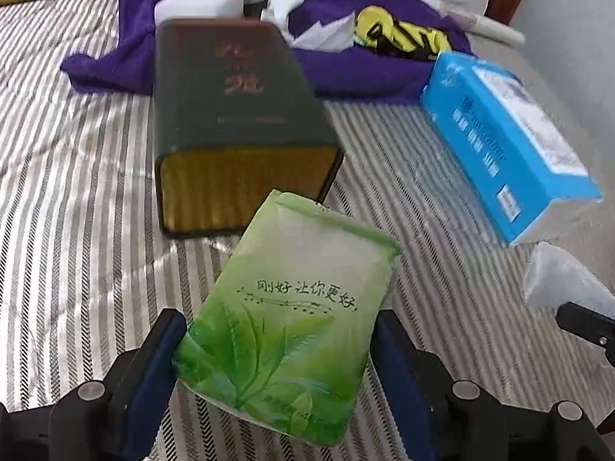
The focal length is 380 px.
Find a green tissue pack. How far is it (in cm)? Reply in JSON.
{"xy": [275, 346], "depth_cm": 10.3}
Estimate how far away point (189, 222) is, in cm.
17.7
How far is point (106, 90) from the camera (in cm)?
23.8
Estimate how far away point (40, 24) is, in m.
0.286
